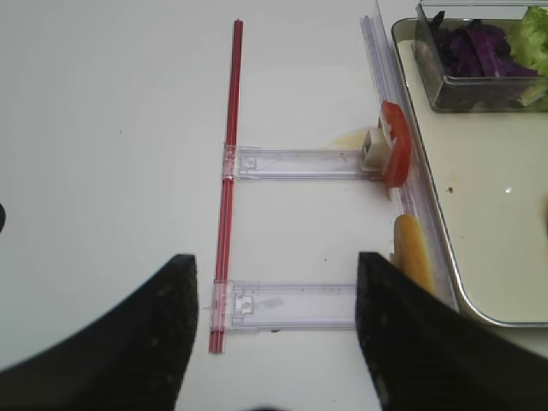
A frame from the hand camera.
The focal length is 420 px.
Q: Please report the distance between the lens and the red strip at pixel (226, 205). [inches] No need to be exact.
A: 15
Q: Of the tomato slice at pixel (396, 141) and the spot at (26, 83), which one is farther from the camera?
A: spot at (26, 83)
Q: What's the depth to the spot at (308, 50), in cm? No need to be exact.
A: 50
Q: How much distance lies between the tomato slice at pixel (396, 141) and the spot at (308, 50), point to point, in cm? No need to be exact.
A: 20
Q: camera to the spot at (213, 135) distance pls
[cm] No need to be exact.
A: 42
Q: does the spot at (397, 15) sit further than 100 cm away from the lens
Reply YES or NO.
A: NO.
